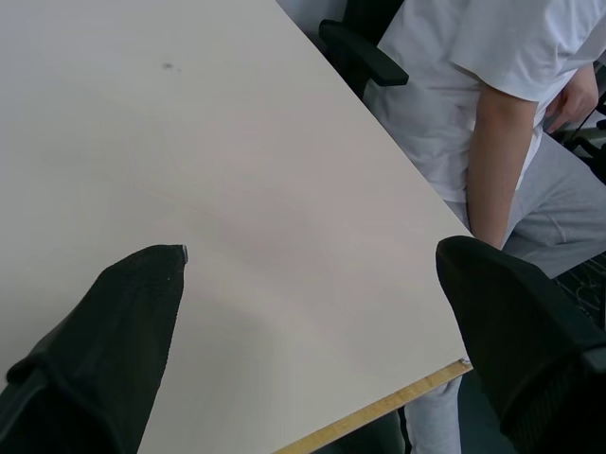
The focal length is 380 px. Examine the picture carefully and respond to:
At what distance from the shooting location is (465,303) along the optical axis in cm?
8.6

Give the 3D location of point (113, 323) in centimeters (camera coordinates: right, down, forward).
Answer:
(-3.0, 1.6, 6.1)

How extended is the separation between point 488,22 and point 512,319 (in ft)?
2.068

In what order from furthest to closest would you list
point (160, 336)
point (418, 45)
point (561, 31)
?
point (418, 45) → point (561, 31) → point (160, 336)

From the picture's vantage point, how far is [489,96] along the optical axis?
58.6 centimetres

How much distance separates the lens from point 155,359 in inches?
3.01

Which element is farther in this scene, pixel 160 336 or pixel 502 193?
pixel 502 193

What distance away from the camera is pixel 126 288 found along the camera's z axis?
0.225 ft

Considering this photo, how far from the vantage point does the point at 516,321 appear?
6.8 cm

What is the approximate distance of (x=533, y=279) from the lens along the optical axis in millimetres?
69

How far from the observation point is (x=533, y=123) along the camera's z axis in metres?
0.596

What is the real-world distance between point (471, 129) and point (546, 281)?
666 mm

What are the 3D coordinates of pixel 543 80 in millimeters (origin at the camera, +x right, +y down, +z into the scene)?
(359, -213, 543)

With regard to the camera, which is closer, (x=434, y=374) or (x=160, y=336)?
(x=160, y=336)

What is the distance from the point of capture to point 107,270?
7.4 centimetres

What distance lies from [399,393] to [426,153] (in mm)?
613

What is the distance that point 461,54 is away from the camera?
595mm

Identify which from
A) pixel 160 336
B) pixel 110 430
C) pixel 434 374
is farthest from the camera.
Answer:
pixel 434 374

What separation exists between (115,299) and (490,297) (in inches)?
2.83

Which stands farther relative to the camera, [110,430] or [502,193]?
[502,193]

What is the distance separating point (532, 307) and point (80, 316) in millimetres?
77

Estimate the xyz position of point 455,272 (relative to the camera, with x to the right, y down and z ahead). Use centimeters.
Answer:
(3.8, 1.1, 9.0)
